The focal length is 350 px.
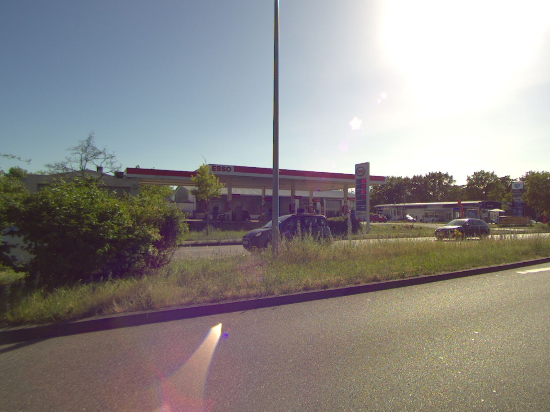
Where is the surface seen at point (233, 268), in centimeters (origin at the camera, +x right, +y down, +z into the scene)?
(-77, 115, 680)

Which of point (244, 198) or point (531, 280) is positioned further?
point (244, 198)

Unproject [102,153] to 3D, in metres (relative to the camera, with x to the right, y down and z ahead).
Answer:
(-10.87, -3.19, 23.36)

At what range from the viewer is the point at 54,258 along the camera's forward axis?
5.44 m

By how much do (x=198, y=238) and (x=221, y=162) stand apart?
14919mm

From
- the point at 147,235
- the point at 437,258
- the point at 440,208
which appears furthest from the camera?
the point at 440,208

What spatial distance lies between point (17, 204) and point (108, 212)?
45.7 inches

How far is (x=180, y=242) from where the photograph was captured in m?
7.95

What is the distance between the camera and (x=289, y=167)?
1533 inches

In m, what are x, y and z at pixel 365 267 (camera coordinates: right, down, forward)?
(1.93, 1.24, 7.37)

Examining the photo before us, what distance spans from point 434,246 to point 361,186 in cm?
2432

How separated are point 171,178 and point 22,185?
132ft

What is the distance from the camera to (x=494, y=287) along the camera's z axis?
644 centimetres

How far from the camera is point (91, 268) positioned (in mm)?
5997

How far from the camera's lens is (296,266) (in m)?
6.77

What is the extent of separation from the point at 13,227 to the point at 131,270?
1.90m

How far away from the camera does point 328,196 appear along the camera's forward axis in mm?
70057

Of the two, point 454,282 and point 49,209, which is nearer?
point 49,209

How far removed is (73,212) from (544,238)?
1701 centimetres

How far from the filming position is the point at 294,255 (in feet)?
28.0

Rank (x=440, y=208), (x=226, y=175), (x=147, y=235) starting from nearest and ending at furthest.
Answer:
(x=147, y=235), (x=226, y=175), (x=440, y=208)

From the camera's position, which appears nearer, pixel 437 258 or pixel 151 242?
pixel 151 242

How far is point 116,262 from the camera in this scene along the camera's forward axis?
6372 mm
